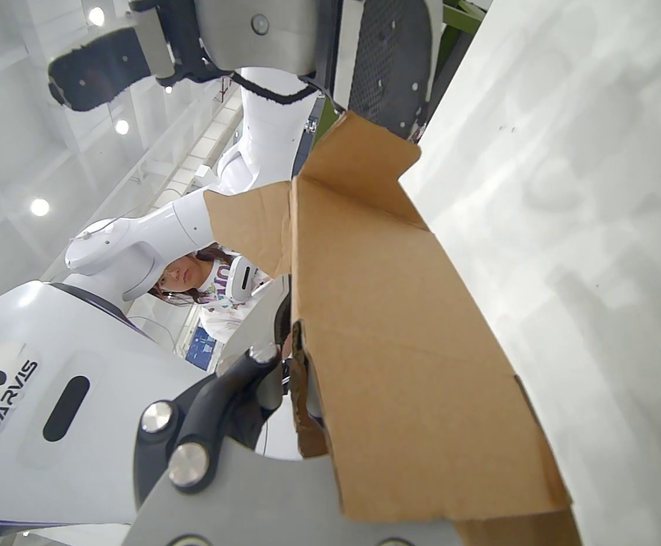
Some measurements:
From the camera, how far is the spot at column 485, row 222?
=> It's 29.8 centimeters away.
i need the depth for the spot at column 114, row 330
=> 34.4 centimeters from the camera.
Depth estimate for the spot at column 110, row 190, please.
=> It's about 419.6 centimeters away.
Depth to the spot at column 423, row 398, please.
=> It's 6.9 centimeters away.
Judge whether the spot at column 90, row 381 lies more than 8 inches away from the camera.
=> Yes.
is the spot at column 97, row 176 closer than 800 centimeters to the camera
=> Yes.
